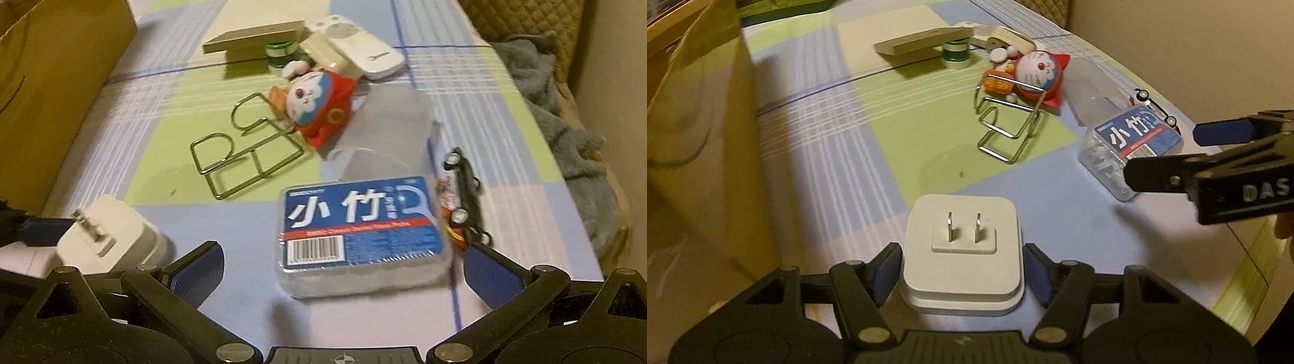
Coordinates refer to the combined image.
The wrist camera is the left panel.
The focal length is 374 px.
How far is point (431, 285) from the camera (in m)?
0.184
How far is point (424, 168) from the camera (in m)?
0.241
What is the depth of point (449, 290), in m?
0.181
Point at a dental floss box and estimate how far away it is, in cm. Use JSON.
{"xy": [361, 235], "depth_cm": 17.4}
